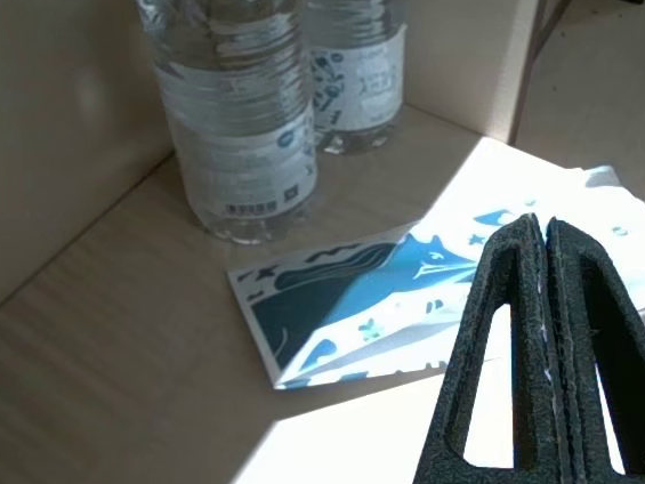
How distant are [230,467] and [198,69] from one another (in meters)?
0.169

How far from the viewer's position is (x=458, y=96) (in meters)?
0.449

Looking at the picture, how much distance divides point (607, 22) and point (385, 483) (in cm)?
186.9

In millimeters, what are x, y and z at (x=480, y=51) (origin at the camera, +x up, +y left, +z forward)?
(109, -91, 424)

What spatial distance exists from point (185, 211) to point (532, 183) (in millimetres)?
196

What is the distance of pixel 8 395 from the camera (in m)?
0.354

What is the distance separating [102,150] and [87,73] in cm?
4.2

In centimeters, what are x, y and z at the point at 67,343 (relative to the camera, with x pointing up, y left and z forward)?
(-4.7, 11.3, 37.1)

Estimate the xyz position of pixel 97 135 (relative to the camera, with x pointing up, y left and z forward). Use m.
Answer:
(0.052, 0.107, 0.400)

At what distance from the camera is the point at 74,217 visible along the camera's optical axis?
0.407m

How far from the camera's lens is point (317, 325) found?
371mm

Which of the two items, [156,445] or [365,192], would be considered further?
[365,192]

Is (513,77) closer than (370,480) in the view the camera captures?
No

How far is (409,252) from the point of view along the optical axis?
1.305ft

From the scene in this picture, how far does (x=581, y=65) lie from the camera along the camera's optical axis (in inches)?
70.32

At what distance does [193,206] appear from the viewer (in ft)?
1.326

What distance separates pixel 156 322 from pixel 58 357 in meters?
0.044

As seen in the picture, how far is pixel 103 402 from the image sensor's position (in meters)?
0.350

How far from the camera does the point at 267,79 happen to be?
0.338 metres

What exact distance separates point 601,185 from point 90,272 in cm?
28.3

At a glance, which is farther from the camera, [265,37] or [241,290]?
[241,290]
